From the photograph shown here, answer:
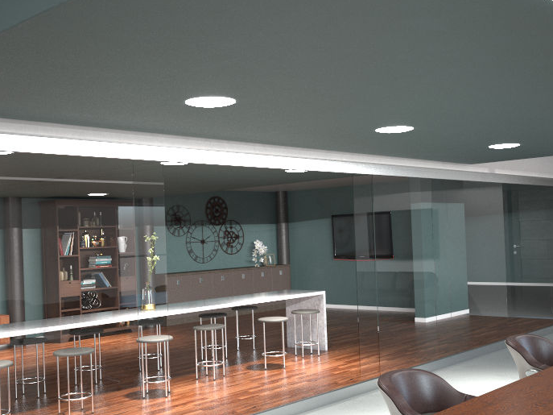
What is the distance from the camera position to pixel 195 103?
11.4ft

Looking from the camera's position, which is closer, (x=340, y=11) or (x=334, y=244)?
(x=340, y=11)

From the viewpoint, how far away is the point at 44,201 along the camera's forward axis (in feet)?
13.2

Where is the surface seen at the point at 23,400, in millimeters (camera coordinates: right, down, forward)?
(-1366, 1041, 3870)

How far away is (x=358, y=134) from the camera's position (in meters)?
4.86

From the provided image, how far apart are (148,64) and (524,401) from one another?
191 cm

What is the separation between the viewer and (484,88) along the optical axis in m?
3.39

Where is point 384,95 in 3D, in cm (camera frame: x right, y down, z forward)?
(53, -55, 349)

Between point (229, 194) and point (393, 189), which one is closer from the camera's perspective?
point (393, 189)

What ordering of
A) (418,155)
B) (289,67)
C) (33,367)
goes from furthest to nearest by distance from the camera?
(418,155), (33,367), (289,67)

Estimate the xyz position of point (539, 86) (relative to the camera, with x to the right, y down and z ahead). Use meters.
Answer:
(1.26, -0.58, 3.40)

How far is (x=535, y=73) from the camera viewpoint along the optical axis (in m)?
3.11

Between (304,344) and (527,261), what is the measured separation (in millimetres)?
2931

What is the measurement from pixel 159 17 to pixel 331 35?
591 mm

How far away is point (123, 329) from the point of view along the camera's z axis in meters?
4.36

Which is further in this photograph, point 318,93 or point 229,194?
point 229,194

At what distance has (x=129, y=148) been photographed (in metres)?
4.45

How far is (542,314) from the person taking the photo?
346 inches

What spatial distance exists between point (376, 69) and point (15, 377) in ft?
8.22

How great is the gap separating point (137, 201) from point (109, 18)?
2.44 m

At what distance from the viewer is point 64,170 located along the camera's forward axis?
13.6ft

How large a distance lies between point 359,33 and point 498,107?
1.83m

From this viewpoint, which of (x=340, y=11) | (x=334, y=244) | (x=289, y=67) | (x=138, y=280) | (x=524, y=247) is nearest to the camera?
(x=340, y=11)
